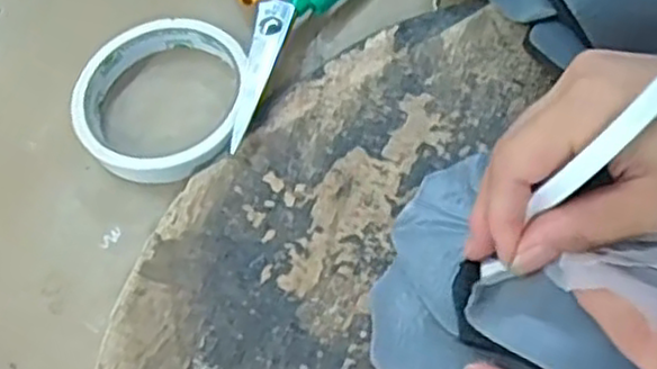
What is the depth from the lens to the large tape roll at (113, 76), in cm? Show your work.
Edges: (70, 99), (238, 99)
True size across the line of sight: about 8.7 cm
Size in pixels = 238 - 70 = 168 px
Focal length: about 780 px
Distance from the camera = focal length * true size / size in pixels = 780 * 8.7 / 168 = 40.4 cm
